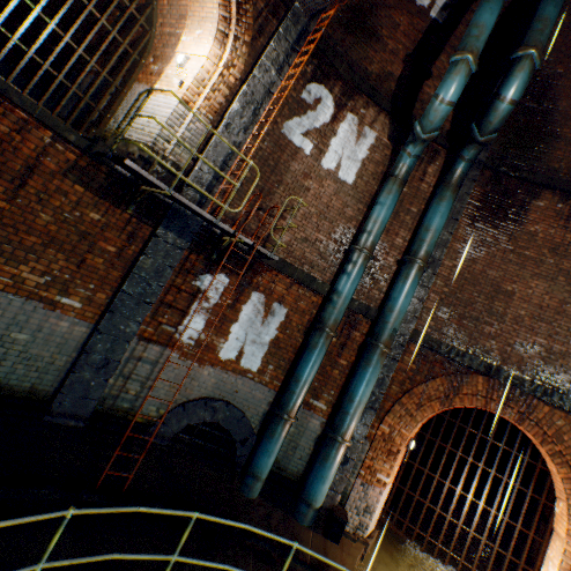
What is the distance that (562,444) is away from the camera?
7.17 metres

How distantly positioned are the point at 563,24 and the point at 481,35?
4005 mm

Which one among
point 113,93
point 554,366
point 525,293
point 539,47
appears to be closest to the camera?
point 539,47

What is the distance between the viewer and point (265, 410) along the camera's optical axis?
28.3ft

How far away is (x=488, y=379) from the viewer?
8056 millimetres

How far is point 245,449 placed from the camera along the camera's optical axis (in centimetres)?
837

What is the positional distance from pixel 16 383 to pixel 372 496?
285 inches

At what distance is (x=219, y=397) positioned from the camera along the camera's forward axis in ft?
27.5

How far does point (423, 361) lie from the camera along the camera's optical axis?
28.4ft

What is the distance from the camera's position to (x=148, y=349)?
767 cm

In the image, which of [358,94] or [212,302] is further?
[358,94]

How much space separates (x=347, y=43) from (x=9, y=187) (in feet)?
25.2

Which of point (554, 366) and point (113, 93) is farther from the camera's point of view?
point (113, 93)

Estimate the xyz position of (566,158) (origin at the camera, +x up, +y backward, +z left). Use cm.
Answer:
(324, -865, -723)

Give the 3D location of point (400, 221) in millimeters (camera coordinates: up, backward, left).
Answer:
(1650, -9127, -2962)

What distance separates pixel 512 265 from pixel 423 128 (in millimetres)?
3980

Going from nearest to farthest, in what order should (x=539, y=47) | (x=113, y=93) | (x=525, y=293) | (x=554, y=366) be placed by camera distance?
(x=539, y=47), (x=554, y=366), (x=525, y=293), (x=113, y=93)

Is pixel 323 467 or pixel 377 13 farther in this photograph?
pixel 377 13

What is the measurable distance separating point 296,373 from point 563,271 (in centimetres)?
663

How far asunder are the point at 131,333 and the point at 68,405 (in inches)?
58.8

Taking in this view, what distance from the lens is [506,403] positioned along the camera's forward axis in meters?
7.92

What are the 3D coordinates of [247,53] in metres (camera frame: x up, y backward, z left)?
(4.69, -7.22, 0.74)

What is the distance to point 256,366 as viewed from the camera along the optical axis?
8.55 metres
